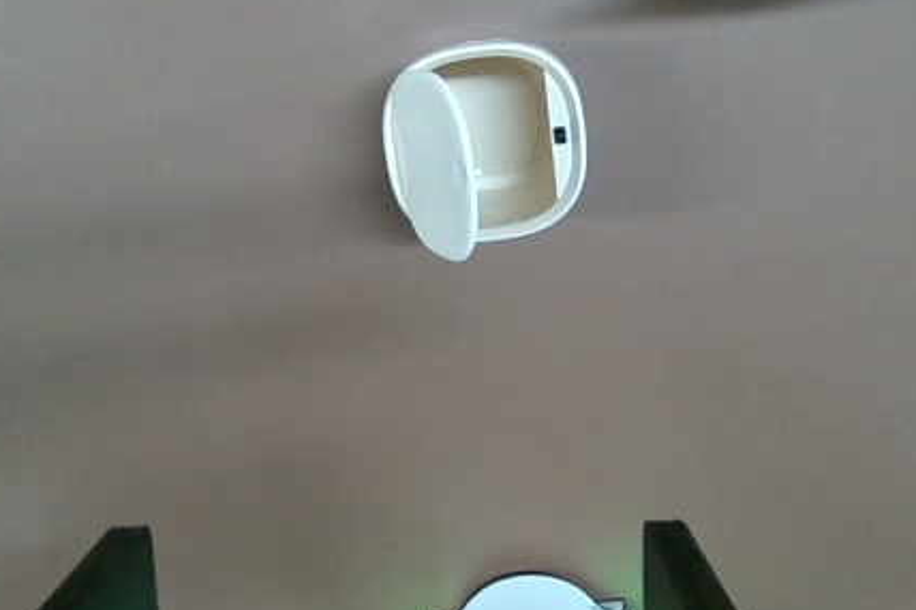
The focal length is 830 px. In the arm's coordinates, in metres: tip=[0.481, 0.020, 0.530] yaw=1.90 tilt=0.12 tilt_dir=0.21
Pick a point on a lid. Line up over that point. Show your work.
Lid: at (429, 131)
Spot straight below the gripper: (454, 163)
Offset right in the image: about -0.017 m
Offset up in the image: about 0.019 m
Image right, in the arm's axes = (cos(yaw), sin(yaw)) = (cos(1.90), sin(1.90)) = (-0.323, 0.946)
Image up, in the arm's axes = (-sin(yaw), cos(yaw)) = (-0.946, -0.323)
Move = offset right * image right + offset up * image up = -0.017 * (-0.323, 0.946) + 0.019 * (-0.946, -0.323) = (-0.012, -0.022) m
Goal = tip + move = (0.481, 0.020) + (-0.012, -0.022) = (0.469, -0.002) m
Distance to move = sqrt((-0.012)^2 + (-0.022)^2) = 0.025 m
Lined up to begin with (within 0.02 m)? 0.025 >= 0.02, so no
